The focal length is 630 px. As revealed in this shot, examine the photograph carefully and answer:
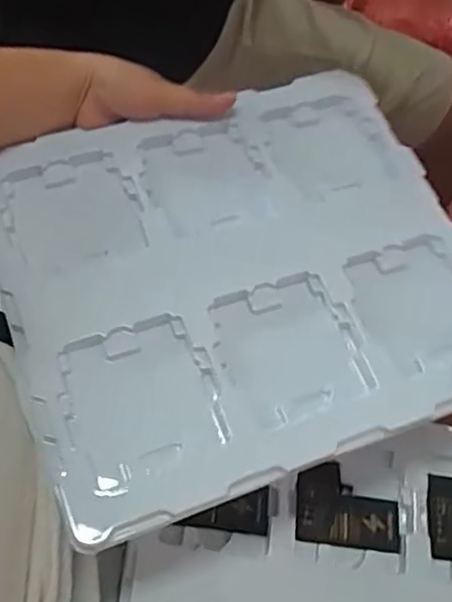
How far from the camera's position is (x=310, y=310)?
420mm

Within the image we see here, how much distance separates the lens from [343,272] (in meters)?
0.429

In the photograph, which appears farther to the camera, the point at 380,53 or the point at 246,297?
the point at 380,53

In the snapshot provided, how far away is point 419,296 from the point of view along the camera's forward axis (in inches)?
17.22

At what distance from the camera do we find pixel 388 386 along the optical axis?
1.311 ft

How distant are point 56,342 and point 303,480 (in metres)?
0.222

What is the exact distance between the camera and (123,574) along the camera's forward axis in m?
0.440

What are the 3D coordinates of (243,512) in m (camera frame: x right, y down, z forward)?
(0.012, 0.157, 0.466)

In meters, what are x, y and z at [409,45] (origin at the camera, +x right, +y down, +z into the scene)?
(0.186, -0.261, 0.658)

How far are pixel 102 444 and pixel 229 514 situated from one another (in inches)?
5.82

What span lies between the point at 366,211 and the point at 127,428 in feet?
0.761

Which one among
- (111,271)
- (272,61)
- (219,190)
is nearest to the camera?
(111,271)

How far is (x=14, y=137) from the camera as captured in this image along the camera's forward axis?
1.412ft

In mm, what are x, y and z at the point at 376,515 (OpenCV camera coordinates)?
(113, 161, 480)

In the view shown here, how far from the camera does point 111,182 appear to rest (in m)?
0.441

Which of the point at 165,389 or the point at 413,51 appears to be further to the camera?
the point at 413,51

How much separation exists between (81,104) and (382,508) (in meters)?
0.374

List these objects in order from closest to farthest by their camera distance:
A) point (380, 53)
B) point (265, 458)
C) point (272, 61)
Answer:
1. point (265, 458)
2. point (272, 61)
3. point (380, 53)

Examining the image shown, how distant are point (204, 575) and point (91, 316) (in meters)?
0.206

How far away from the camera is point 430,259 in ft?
1.479

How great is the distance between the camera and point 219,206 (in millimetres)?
440

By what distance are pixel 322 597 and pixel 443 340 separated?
201mm

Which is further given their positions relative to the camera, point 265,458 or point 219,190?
point 219,190
